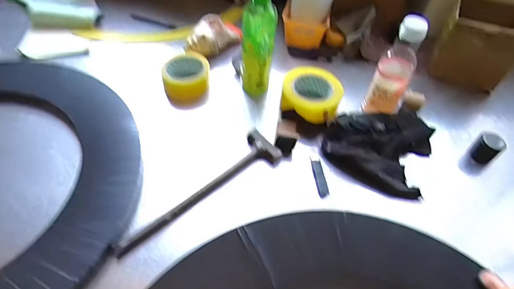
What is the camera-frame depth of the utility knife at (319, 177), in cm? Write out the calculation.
Edge pixels: (313, 156), (325, 197)
Actual size parallel to the image plane ≈ 7.5 cm
Size in the image = √((325 − 313)² + (197 − 156)²) = 43 px
Focal length ≈ 330 px
Distance from the camera = focal length × actual size ÷ size in the image = 330 × 7.5 ÷ 43 = 57.6 cm
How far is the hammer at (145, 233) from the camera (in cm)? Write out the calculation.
Edge pixels: (118, 258), (264, 137)
Actual size parallel to the image plane ≈ 30.9 cm
Size in the image = √((264 − 118)² + (258 − 137)²) = 190 px
Distance from the camera = focal length × actual size ÷ size in the image = 330 × 30.9 ÷ 190 = 53.7 cm
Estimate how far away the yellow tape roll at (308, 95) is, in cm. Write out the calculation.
Edge pixels: (281, 94), (344, 94)
Actual size parallel to the image plane ≈ 12.5 cm
Size in the image = 344 − 281 = 63 px
Distance from the camera = focal length × actual size ÷ size in the image = 330 × 12.5 ÷ 63 = 65.5 cm
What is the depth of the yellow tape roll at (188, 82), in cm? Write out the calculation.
Edge pixels: (185, 51), (185, 107)
Actual size parallel to the image plane ≈ 11.8 cm
Size in the image = 107 − 51 = 56 px
Distance from the camera = focal length × actual size ÷ size in the image = 330 × 11.8 ÷ 56 = 69.5 cm
